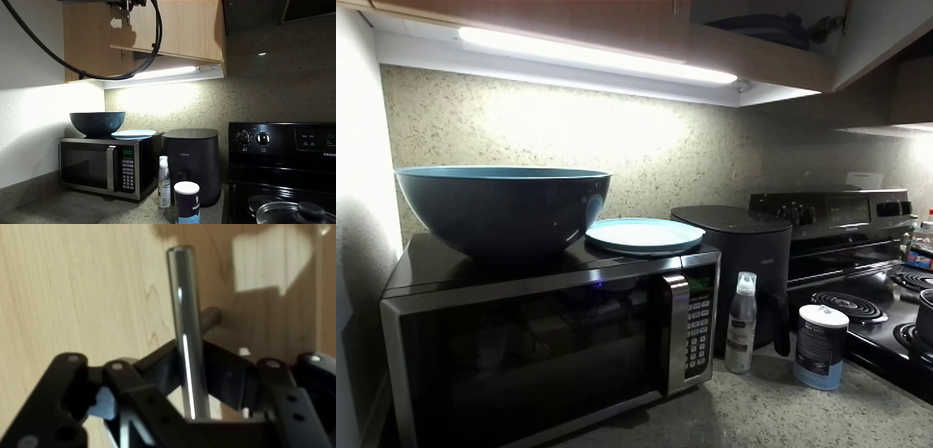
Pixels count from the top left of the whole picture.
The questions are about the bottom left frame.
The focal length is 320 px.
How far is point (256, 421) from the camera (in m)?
0.092
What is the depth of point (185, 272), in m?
0.132
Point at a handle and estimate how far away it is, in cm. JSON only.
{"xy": [185, 303], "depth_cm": 13.5}
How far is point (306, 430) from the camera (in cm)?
8.1
